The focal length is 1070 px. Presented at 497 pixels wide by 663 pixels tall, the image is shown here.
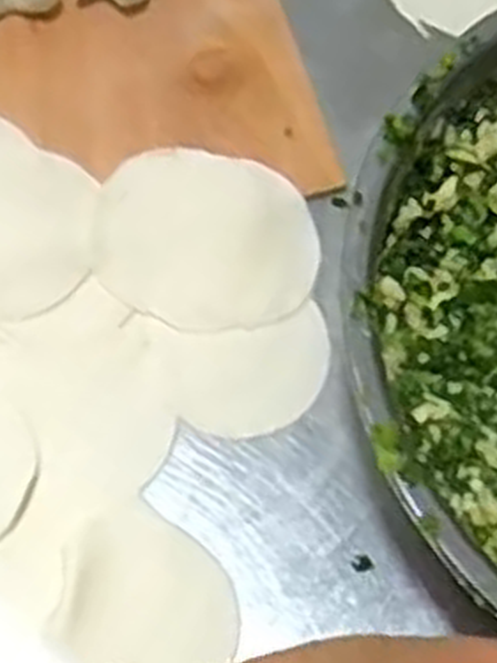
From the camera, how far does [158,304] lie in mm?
443

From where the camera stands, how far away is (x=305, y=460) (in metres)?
0.43

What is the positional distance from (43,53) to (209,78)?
7.9cm

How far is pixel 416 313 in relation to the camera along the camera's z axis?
1.394ft

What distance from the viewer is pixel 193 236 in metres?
0.45

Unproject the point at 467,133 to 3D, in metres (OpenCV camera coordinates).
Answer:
(0.083, -0.076, 0.423)

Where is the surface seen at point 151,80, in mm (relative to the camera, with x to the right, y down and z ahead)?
(-45, -115, 492)

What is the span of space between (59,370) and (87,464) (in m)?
0.04

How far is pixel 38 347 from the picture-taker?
433 mm

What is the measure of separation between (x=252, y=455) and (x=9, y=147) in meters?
0.17

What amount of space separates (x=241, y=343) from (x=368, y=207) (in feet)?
0.31

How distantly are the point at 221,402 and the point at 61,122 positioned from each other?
15.2cm

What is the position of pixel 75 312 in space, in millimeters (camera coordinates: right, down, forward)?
(-72, -8, 438)

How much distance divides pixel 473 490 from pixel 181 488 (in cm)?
11.1

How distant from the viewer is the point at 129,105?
487mm

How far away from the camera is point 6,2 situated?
0.49m

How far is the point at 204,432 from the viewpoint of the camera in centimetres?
43.0

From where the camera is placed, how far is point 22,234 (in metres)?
0.45
